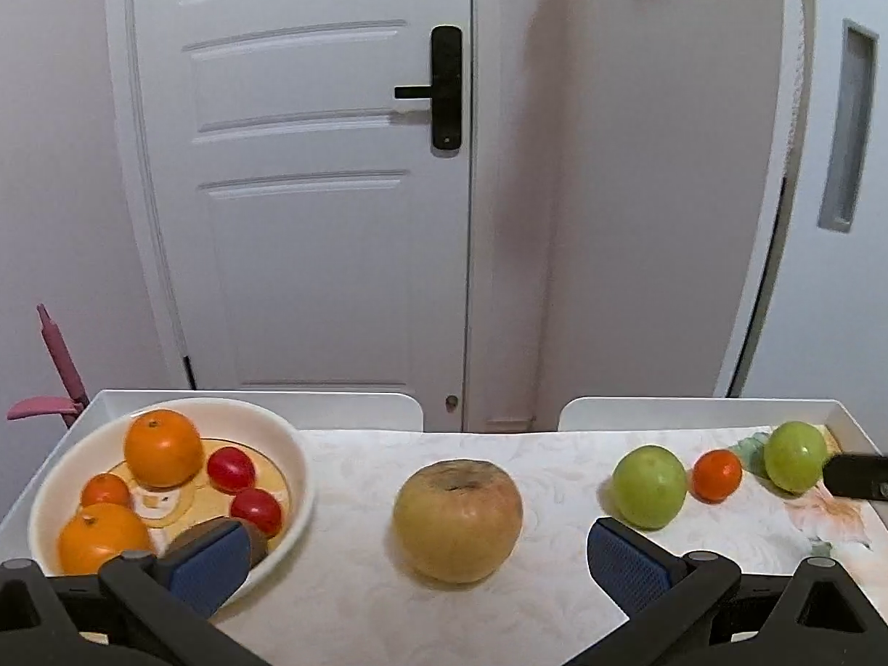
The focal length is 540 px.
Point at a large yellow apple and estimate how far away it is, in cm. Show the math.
Pixel: (457, 520)
Endpoints: (390, 523), (523, 523)
Span in the image = 523 - 390 = 133 px
True span ≈ 7.3 cm
Distance from the camera = focal length · true span / span in the image = 540 · 7.3 / 133 = 29.6 cm
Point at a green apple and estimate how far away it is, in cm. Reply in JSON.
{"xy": [650, 484], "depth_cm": 32.1}
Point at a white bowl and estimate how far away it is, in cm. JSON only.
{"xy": [287, 452], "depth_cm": 37.3}
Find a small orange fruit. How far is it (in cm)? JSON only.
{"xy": [717, 474], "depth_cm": 34.6}
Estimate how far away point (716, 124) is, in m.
0.42
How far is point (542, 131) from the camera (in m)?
1.06
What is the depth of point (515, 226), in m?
1.19
